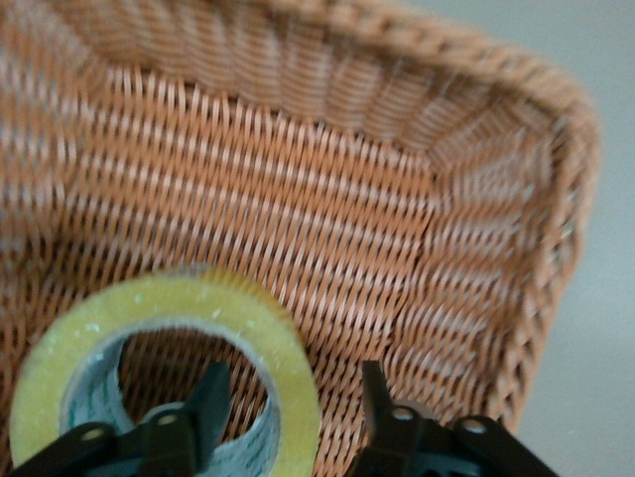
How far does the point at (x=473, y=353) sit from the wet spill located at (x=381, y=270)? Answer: I don't see a wet spill.
Can you tell how far the tape located at (x=289, y=348) is from the camera? Answer: 0.143 m
